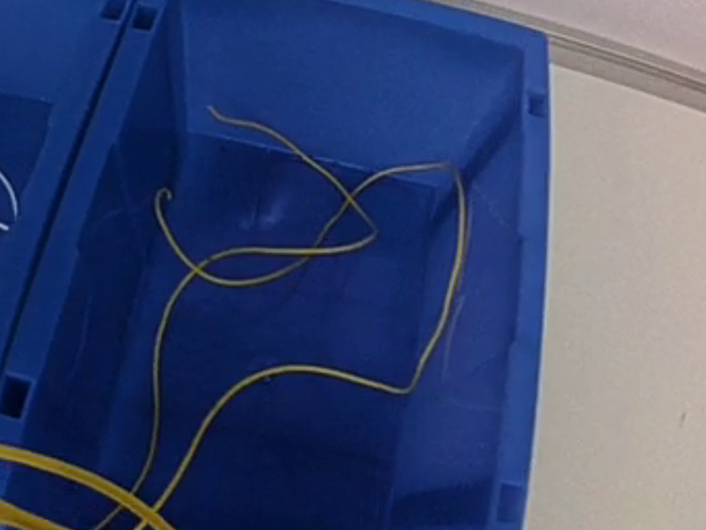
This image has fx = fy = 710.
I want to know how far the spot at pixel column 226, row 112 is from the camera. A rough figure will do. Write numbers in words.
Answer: Thirty-two centimetres
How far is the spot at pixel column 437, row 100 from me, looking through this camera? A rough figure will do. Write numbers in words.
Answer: Twenty-nine centimetres
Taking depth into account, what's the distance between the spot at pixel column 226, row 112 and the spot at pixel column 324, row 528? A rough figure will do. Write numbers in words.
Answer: Nineteen centimetres
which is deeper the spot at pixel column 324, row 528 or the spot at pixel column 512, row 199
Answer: The spot at pixel column 324, row 528
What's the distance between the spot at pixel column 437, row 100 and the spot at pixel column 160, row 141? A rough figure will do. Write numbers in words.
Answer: Twelve centimetres
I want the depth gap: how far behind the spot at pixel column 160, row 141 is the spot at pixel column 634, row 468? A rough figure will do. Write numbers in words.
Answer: Five centimetres
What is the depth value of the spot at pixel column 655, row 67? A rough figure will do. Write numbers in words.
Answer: Forty-five centimetres
